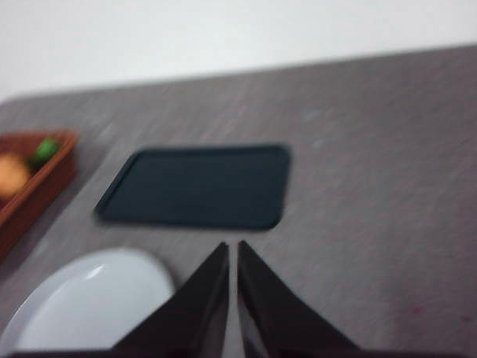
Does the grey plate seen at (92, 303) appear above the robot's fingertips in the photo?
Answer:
No
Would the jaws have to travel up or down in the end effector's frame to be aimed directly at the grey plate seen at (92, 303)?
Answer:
Down
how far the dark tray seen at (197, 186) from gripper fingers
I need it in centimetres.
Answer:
38.2 centimetres
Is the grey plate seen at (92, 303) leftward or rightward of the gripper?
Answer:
Left
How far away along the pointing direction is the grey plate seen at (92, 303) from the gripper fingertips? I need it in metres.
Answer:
0.209 metres
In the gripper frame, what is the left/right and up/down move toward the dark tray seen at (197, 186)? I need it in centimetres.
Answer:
Left 4.8 centimetres / down 13.4 centimetres
